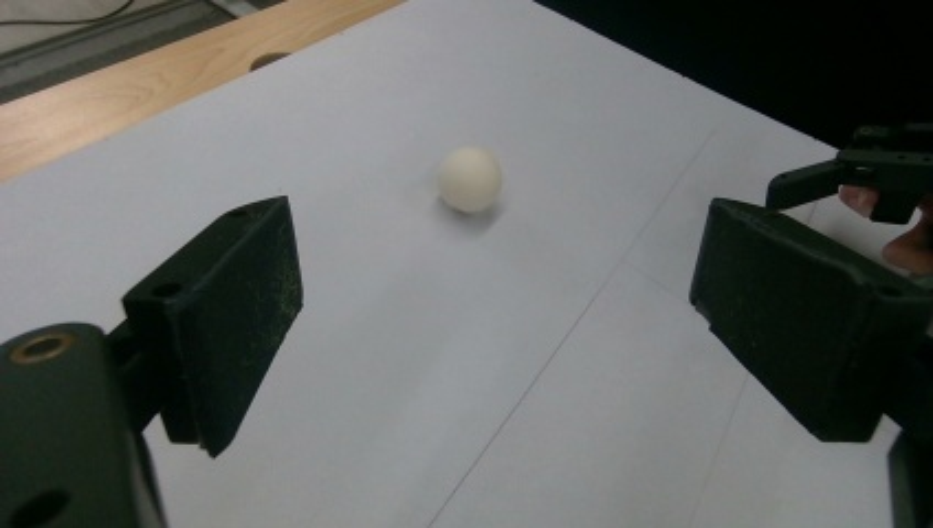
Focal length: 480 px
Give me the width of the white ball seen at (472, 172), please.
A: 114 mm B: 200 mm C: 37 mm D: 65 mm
C
